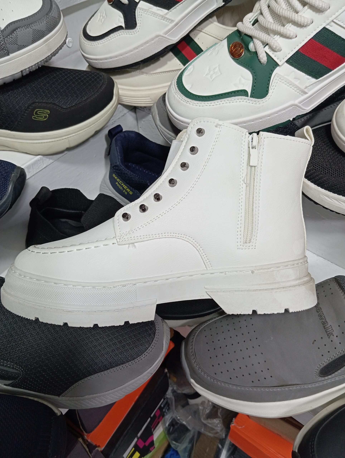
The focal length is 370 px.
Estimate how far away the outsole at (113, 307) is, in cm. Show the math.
Endpoints: (1, 297), (315, 289)
Real size ≈ 30.7 cm
Size in pixels = sqrt((315 - 1)^2 + (297 - 289)^2) = 314 px
Distance from the camera = focal length * real size / size in pixels = 370 * 30.7 / 314 = 36.2 cm
